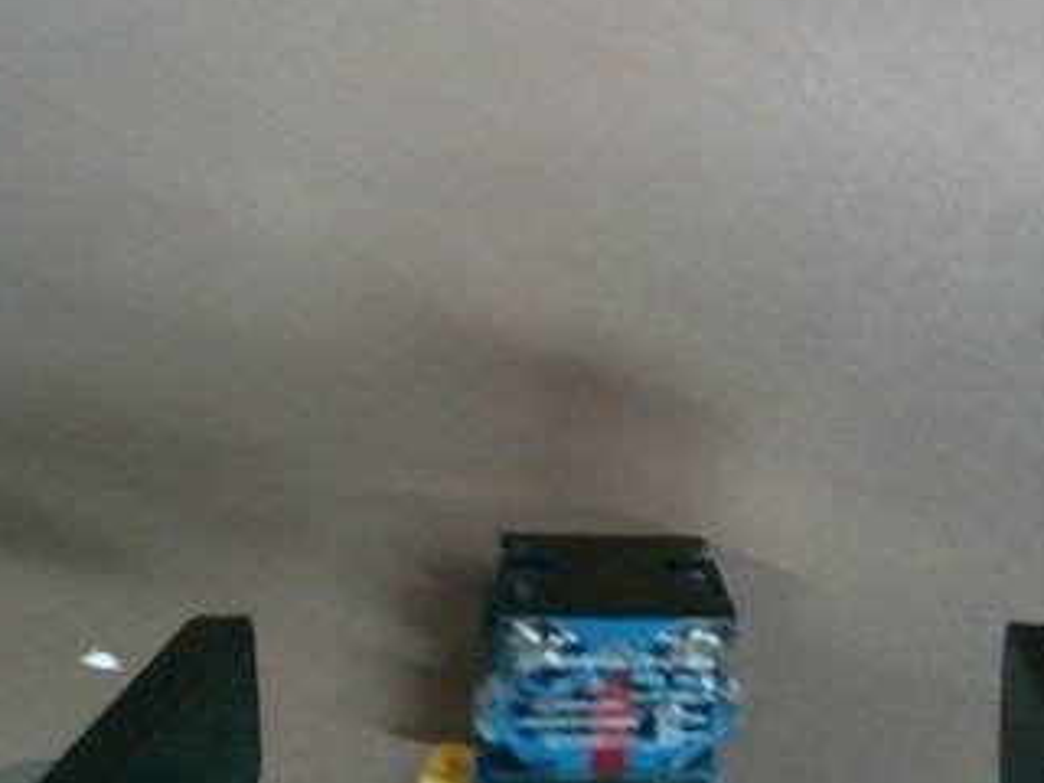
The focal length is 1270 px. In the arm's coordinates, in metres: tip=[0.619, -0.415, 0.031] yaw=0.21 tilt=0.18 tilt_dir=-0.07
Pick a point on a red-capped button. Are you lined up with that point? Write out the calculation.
Red-capped button: pixel (598, 729)
Where the gripper would land: (624, 666)
Gap right in the image ≈ -0.004 m
Gap up in the image ≈ -0.008 m
Image right, in the arm's axes = (cos(yaw), sin(yaw)) = (cos(0.21), sin(0.21)) = (0.978, 0.208)
Image up, in the arm's axes = (-sin(yaw), cos(yaw)) = (-0.208, 0.978)
Move = gap right × image right + gap up × image up = -0.004 × (0.978, 0.208) + (-0.008) × (-0.208, 0.978) = (-0.002, -0.009) m
Goal = tip + move = (0.619, -0.415) + (-0.002, -0.009) = (0.617, -0.424) m
Distance to move = √((-0.002)² + (-0.009)²) = 0.009 m
Lined up (within 0.02 m)? 0.009 < 0.02, so yes
